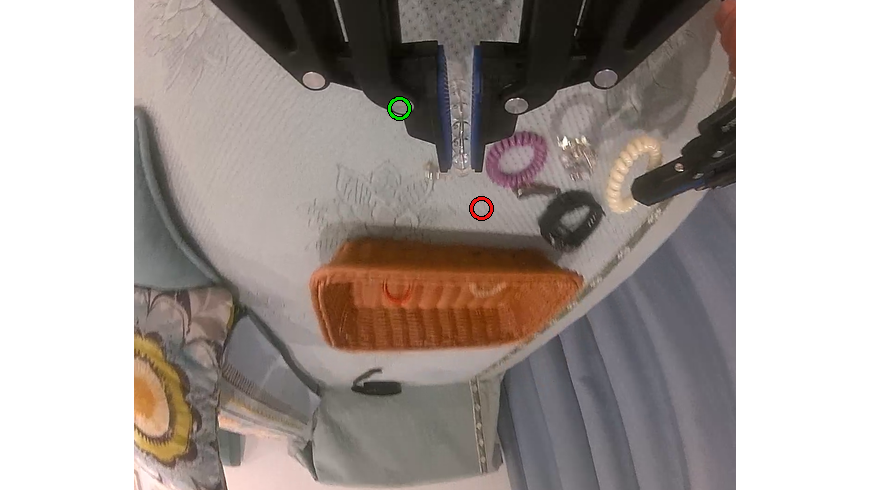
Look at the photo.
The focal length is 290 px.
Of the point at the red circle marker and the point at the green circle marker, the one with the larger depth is the point at the red circle marker.
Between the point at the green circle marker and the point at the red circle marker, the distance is 20 centimetres.
